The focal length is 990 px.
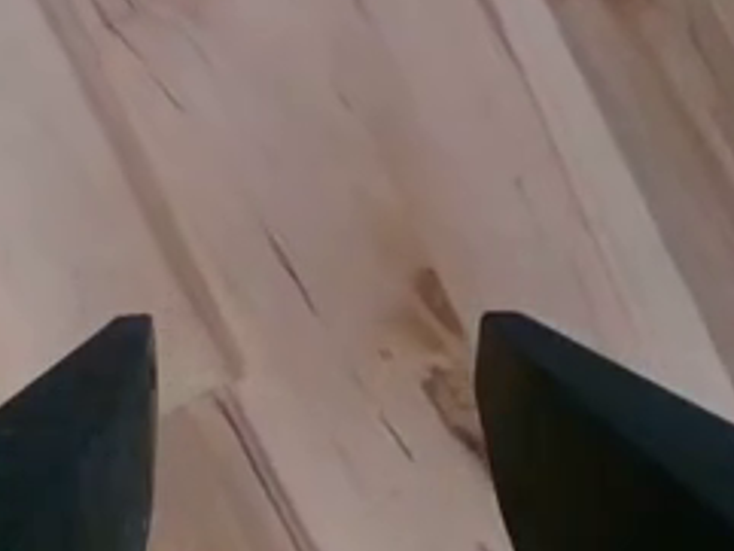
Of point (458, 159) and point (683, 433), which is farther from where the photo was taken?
point (458, 159)

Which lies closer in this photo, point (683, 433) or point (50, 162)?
point (683, 433)

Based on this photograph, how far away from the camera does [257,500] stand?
0.210 meters

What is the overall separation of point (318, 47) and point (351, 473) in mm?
89

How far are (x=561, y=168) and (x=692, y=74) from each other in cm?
3.3

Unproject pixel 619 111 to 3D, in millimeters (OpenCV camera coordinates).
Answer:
(51, -34, 207)

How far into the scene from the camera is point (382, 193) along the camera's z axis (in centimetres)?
20.5

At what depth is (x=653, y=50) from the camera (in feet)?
0.677

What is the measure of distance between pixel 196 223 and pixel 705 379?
108 millimetres

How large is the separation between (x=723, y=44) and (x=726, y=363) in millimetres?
65

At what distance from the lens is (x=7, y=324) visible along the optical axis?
0.203 m

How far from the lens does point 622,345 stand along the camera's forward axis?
21.2 cm

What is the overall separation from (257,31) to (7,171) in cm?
6.0

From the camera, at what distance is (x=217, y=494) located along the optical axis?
209 mm

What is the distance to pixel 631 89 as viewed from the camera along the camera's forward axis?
0.678 ft

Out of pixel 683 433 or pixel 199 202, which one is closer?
pixel 683 433

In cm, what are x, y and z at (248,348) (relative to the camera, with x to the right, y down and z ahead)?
(-2.5, 1.5, 20.7)

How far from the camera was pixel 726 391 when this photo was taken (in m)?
0.214

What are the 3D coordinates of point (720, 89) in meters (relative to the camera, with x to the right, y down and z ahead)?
(0.071, -0.038, 0.208)

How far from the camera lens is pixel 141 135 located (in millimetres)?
201

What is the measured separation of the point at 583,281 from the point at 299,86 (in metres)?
0.070
